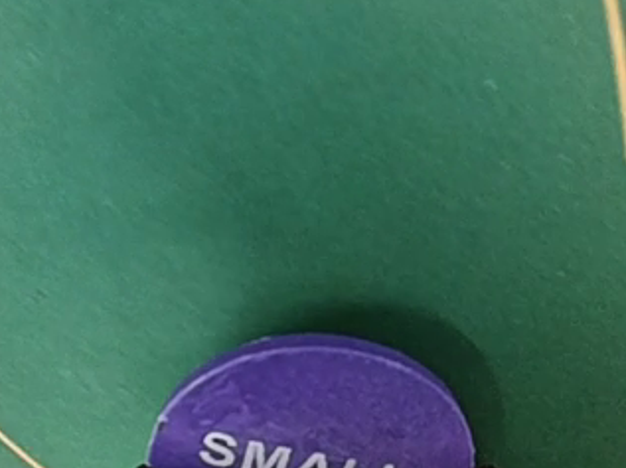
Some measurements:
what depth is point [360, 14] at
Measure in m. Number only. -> 0.08
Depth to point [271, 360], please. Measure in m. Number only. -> 0.09
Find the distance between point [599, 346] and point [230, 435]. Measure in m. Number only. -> 0.05
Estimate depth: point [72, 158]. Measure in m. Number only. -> 0.10
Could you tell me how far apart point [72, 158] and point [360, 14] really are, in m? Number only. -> 0.05
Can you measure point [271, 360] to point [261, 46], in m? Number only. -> 0.04
